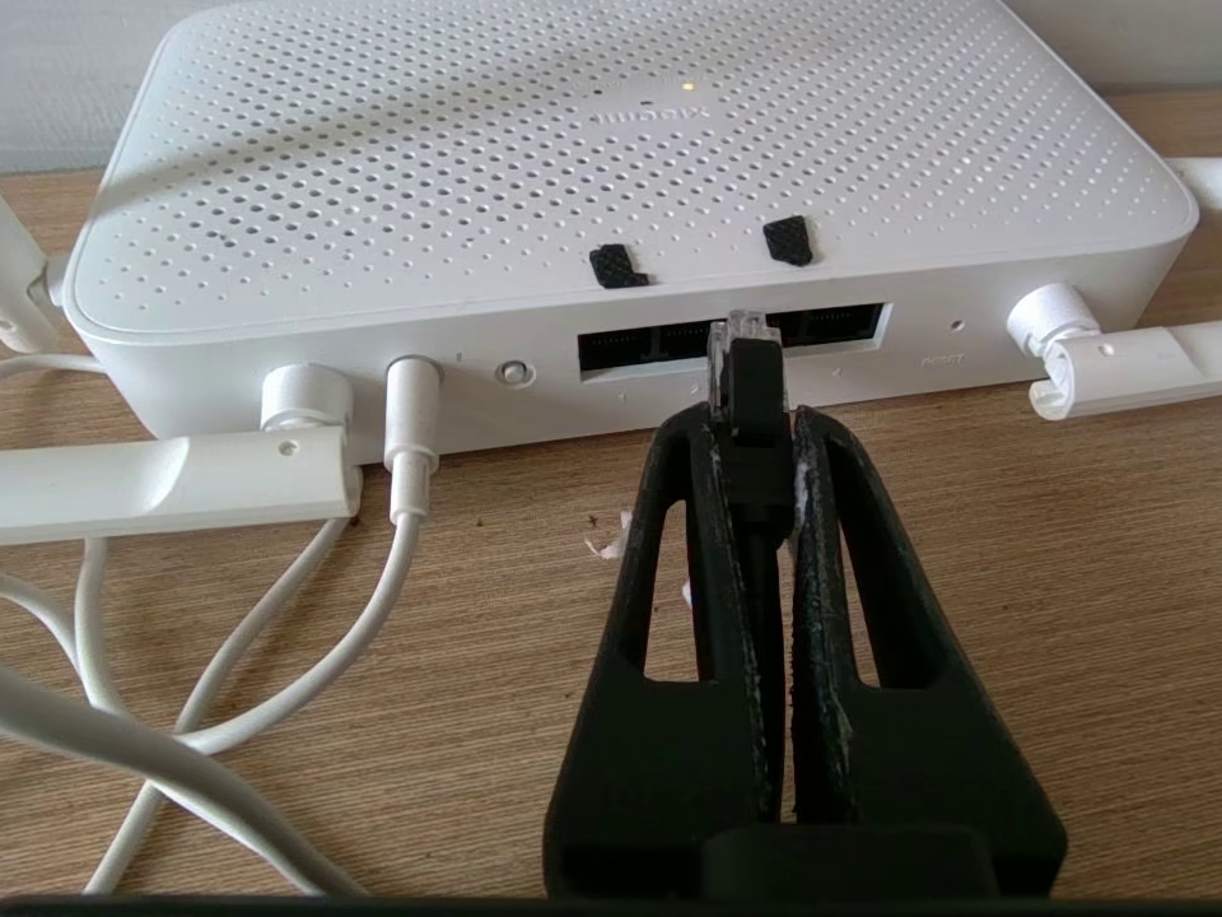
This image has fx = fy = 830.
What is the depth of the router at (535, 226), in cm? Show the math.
True span ≈ 19.6 cm
Edge pixels: (84, 226), (1194, 226)
Apparent span = 1194 - 84 = 1110 px
Depth = focal length × true span / apparent span = 830 × 19.6 / 1110 = 14.7 cm
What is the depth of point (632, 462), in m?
0.153
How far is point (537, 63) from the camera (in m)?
0.175
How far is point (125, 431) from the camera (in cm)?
16.0
